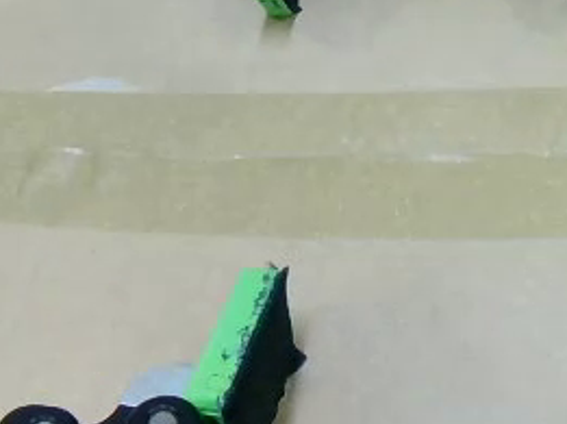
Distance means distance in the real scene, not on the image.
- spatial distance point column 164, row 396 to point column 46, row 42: 17 centimeters
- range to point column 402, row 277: 16 centimeters
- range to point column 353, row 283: 17 centimeters
